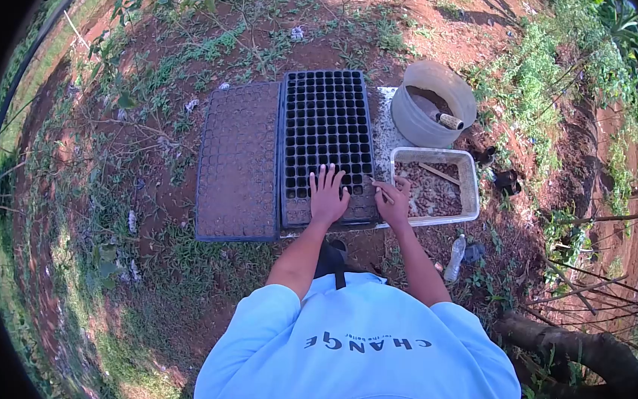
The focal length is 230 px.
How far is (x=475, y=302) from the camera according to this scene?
1178 millimetres

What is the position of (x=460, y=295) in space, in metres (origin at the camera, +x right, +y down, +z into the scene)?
(0.916, 0.641, 1.215)

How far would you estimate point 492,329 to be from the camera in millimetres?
991

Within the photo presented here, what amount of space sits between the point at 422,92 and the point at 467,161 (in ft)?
0.955

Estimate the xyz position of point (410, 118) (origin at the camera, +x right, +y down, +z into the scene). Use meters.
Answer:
(0.254, -0.229, 0.586)

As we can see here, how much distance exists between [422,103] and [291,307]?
0.718 m

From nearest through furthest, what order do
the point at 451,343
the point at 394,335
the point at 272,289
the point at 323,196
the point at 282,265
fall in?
the point at 451,343
the point at 394,335
the point at 272,289
the point at 282,265
the point at 323,196

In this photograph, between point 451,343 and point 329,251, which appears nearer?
point 451,343

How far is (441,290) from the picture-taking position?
0.380 m

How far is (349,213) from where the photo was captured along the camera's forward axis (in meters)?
0.639

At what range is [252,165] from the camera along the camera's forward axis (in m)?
0.664

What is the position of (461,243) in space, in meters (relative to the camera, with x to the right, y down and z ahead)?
(0.917, 0.291, 1.274)

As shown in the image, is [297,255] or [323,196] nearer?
[297,255]

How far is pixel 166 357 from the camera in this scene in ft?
4.374

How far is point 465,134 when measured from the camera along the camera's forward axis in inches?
55.07

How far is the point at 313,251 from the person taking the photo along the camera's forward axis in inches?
18.78

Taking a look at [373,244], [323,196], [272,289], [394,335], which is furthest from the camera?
[373,244]

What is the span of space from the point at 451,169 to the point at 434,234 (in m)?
0.796

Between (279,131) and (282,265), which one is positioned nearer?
(282,265)

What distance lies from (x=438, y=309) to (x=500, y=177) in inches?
59.31

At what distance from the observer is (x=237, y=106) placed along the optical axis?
27.62 inches

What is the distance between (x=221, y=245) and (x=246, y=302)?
118.7 centimetres

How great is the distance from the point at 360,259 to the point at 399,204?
91.6cm
